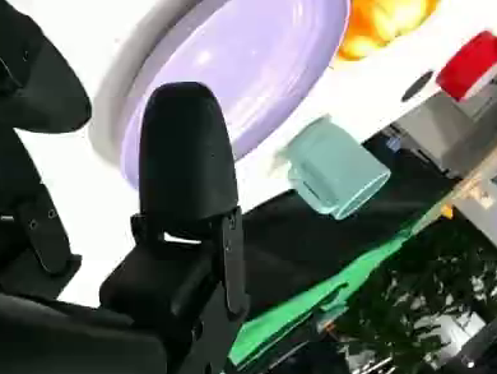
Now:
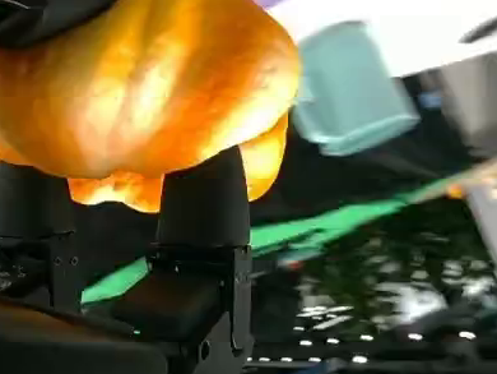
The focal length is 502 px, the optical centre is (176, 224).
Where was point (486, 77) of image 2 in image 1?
[434, 114]
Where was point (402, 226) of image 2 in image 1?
[415, 259]
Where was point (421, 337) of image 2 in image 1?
[474, 363]
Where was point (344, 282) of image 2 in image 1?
[380, 331]
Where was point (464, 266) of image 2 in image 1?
[486, 277]
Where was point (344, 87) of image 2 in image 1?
[331, 167]
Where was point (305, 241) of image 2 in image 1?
[333, 300]
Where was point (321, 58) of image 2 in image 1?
[304, 152]
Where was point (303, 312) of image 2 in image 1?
out of view
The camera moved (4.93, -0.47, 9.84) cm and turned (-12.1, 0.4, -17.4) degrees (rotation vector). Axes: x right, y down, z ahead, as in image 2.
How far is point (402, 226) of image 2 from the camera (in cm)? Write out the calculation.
Same point in image 1: (415, 259)
Lens distortion: small
Corrected for the turn = (415, 259) rotated by (12.1, -0.4, 17.4) degrees = (404, 223)
Disparity in y = 223 - 226 = -3 px, too small to triangulate
Depth by eye ≈ 323.5 cm
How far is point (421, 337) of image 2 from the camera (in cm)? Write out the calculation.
Same point in image 1: (474, 363)
Lens distortion: small
Corrected for the turn = (474, 363) rotated by (12.1, -0.4, 17.4) degrees = (418, 331)
Disparity in y = 331 - 337 = -6 px, too small to triangulate
Depth by eye ≈ 376.5 cm
